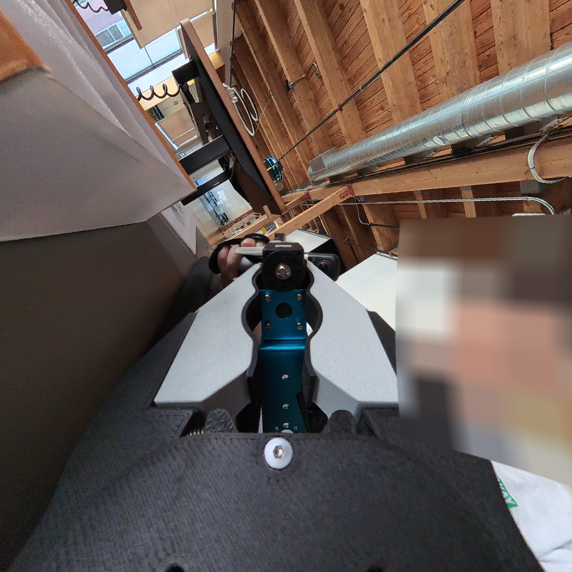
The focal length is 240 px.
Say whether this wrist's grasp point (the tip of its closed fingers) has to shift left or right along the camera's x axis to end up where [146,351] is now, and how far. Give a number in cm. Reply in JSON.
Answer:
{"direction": "left", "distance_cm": 10.3}

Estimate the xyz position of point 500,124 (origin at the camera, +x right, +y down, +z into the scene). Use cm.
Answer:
(151.1, -114.3, 169.4)

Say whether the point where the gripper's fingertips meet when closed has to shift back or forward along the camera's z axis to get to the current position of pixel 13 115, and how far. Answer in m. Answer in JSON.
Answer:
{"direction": "back", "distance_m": 0.095}

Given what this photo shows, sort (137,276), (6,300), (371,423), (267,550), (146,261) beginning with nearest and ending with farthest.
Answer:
(267,550), (371,423), (6,300), (137,276), (146,261)

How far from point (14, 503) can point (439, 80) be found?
333.6 centimetres

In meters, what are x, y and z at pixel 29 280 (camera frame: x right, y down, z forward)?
(-0.133, -0.003, 0.124)

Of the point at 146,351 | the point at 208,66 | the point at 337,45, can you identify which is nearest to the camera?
the point at 146,351

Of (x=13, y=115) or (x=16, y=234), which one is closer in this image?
(x=13, y=115)

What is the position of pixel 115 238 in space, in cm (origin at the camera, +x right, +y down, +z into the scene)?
(-16.5, -4.6, 23.2)

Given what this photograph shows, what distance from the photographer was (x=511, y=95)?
153.4 centimetres

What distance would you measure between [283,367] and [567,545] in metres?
0.38

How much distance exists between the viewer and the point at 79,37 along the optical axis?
26.2 cm

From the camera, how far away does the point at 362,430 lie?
2.52 inches

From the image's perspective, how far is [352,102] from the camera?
3.79 meters

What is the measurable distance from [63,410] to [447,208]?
415.4 centimetres

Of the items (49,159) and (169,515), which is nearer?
(169,515)

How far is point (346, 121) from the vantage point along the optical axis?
12.650 feet

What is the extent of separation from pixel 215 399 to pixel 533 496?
0.40 m

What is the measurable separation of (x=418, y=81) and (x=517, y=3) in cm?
121.1

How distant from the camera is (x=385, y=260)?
4418mm

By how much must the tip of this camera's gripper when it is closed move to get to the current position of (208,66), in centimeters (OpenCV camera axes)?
(-28.8, -80.4, 74.3)

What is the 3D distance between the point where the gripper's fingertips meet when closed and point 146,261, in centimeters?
19.4

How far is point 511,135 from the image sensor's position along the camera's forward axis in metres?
1.97

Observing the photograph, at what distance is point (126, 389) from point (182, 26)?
1276 millimetres

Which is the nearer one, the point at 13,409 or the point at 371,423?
the point at 371,423

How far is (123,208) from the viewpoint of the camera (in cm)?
20.8

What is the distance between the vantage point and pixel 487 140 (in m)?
2.28
